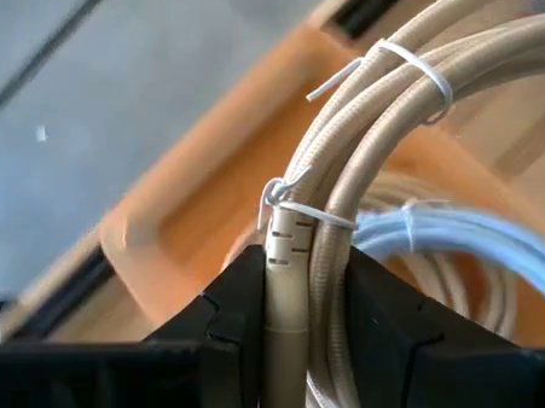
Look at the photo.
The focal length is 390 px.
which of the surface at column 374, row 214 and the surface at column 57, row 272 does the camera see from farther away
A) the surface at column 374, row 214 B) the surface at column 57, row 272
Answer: B
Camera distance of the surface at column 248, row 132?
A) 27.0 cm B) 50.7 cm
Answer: A
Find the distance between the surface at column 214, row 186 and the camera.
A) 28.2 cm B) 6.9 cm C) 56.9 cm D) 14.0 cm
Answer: A
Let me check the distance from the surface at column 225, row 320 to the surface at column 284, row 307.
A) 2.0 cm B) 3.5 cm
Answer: A
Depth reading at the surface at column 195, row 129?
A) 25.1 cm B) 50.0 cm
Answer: A
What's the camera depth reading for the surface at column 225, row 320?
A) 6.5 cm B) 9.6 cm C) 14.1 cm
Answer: A
